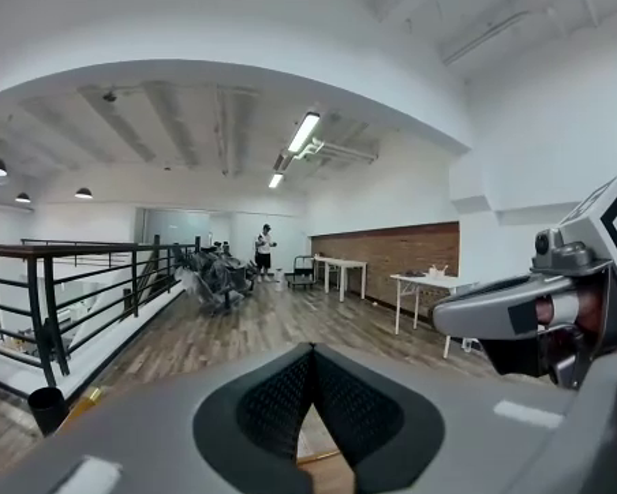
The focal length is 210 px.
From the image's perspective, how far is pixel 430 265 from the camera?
8.571ft

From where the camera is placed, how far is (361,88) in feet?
4.027

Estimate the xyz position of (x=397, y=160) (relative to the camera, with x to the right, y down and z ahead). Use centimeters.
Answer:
(147.9, -144.1, 310.0)

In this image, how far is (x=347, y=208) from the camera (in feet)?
15.131

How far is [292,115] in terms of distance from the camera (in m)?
3.274

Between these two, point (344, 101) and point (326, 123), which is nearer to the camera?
point (344, 101)

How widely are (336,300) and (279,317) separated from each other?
137.8 centimetres

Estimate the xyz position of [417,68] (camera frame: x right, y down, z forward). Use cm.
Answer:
(102.8, -170.3, 144.8)

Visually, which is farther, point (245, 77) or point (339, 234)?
point (339, 234)

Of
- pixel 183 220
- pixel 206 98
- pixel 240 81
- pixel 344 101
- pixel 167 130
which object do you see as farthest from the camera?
pixel 183 220

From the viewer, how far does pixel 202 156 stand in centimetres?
498.3

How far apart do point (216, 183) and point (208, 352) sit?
470.3cm

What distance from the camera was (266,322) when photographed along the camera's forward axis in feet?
8.815

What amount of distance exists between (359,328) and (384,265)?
1.422 metres

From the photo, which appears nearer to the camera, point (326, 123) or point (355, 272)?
point (326, 123)

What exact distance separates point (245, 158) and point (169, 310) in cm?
412.4

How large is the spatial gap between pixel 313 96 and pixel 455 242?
2281 millimetres

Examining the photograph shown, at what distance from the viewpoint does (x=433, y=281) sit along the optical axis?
1.877 metres

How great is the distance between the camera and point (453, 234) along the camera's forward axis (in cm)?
226.7

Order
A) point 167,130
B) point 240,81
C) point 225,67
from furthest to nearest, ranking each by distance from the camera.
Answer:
point 167,130 → point 240,81 → point 225,67

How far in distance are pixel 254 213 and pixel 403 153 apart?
4009mm

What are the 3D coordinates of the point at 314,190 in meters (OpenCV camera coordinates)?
(0.191, -1.790, 6.340)

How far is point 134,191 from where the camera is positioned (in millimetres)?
4520
